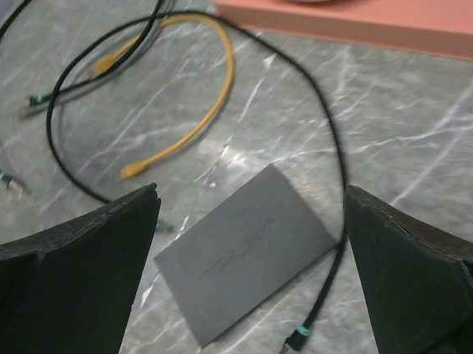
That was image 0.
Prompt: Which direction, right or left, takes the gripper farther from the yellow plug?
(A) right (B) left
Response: A

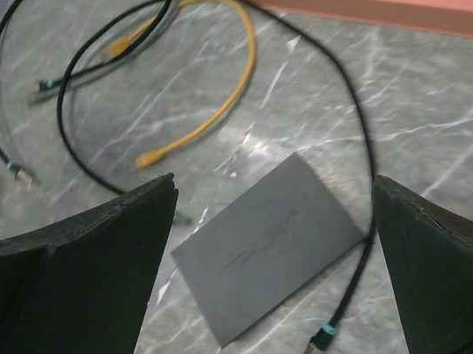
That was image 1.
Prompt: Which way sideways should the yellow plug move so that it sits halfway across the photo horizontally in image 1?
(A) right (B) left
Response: A

